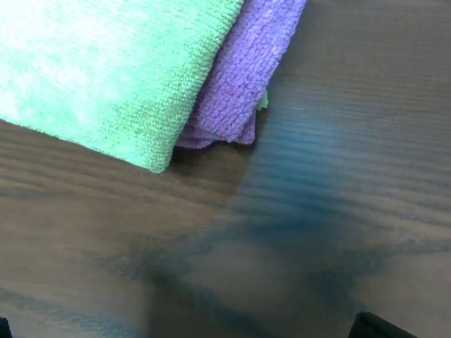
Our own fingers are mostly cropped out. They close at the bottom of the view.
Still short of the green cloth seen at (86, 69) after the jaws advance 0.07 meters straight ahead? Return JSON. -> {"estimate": true}
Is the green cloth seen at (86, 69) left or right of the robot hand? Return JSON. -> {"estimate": "left"}
